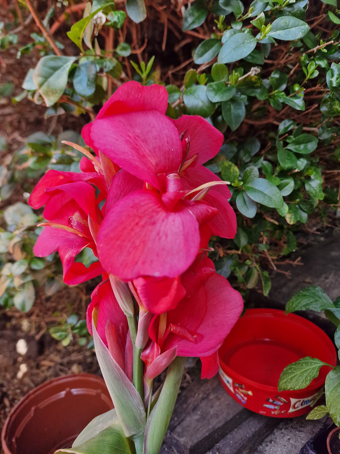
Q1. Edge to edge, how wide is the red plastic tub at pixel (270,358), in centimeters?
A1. 18.0 cm

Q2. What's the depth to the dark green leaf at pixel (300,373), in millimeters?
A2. 417 mm

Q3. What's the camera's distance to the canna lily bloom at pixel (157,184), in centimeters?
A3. 23.0 cm

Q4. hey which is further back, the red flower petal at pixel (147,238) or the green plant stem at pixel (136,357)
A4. the green plant stem

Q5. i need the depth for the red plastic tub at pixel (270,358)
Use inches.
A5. 22.8 in

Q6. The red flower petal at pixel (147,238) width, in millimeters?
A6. 58 mm

